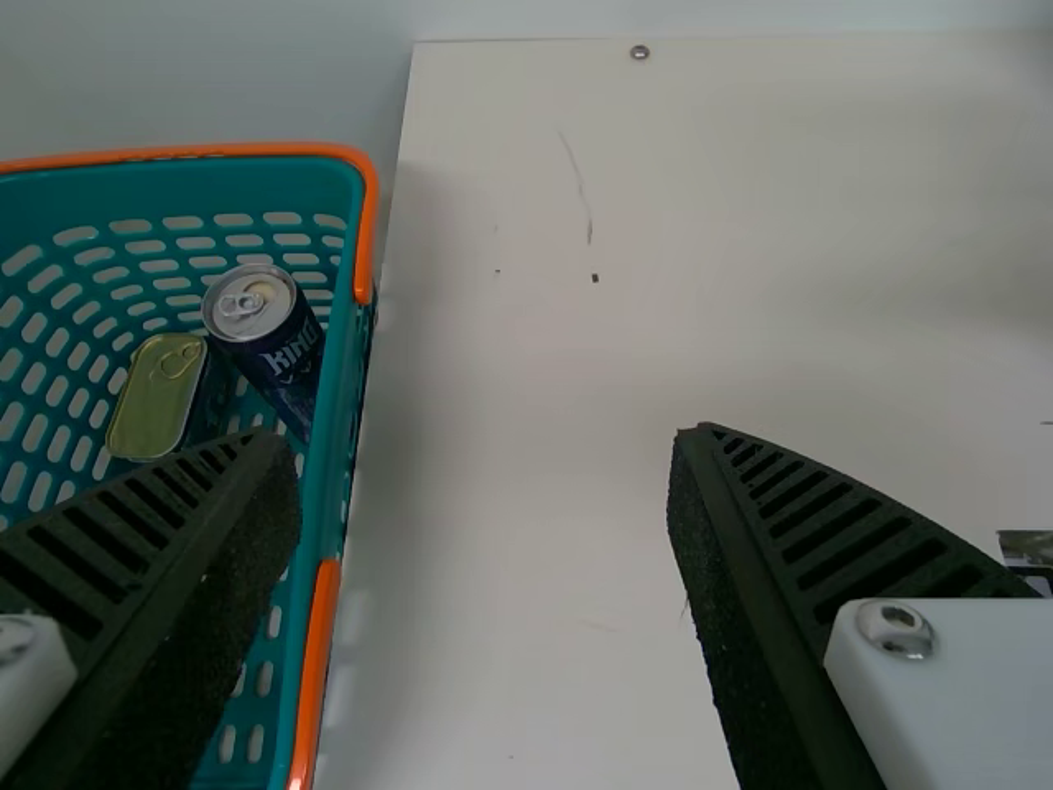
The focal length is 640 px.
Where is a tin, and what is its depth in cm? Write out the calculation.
Location: (176, 387)
Edges: (123, 386), (220, 417)
Apparent span = √((220 − 123)² + (417 − 386)²) = 102 px
True span ≈ 7.1 cm
Distance from the camera = focal length × true span / apparent span = 640 × 7.1 / 102 = 44.5 cm
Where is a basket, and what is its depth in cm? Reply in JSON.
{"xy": [115, 246], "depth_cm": 43.3}
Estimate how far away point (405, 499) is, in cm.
32.5
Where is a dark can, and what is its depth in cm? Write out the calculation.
Location: (257, 313)
Edges: (243, 375), (315, 317)
Apparent span = √((315 − 243)² + (375 − 317)²) = 92 px
True span ≈ 5.4 cm
Distance from the camera = focal length × true span / apparent span = 640 × 5.4 / 92 = 37.6 cm
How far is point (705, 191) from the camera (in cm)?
41.0
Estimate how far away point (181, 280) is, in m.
0.465
